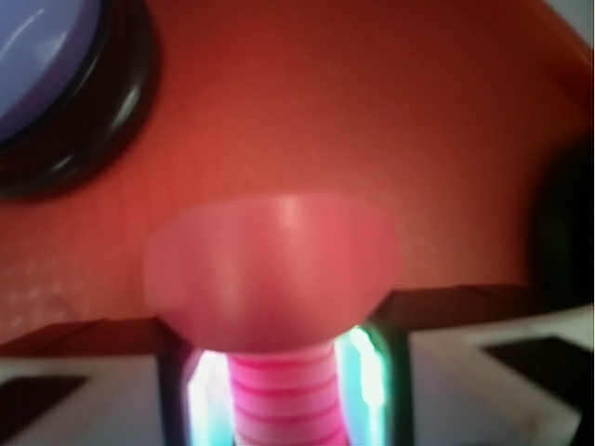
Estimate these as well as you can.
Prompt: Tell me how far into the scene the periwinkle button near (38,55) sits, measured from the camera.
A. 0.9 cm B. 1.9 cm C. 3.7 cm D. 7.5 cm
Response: D

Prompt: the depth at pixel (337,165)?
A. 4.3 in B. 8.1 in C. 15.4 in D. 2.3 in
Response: A

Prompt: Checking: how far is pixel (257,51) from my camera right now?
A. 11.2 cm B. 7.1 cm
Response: A

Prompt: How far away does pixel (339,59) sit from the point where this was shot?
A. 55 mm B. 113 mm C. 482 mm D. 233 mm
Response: B

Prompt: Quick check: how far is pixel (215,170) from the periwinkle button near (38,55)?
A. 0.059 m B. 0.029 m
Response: A

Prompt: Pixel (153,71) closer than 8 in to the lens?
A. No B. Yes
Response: B

